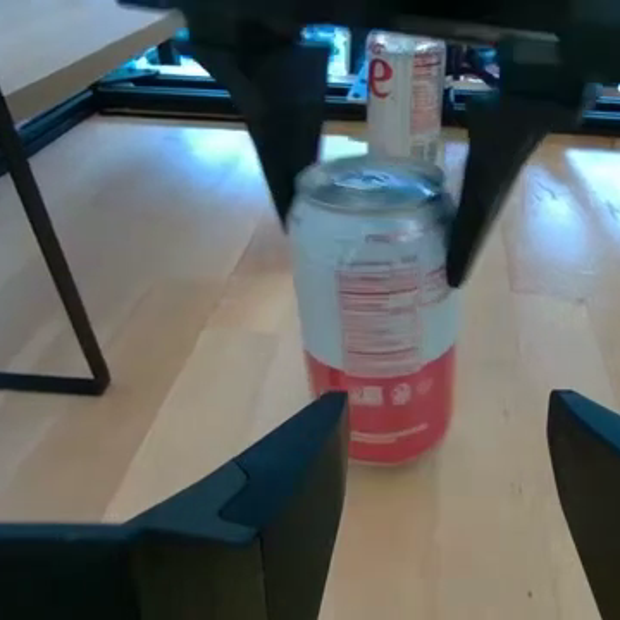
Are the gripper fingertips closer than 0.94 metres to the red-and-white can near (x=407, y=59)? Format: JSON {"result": true}
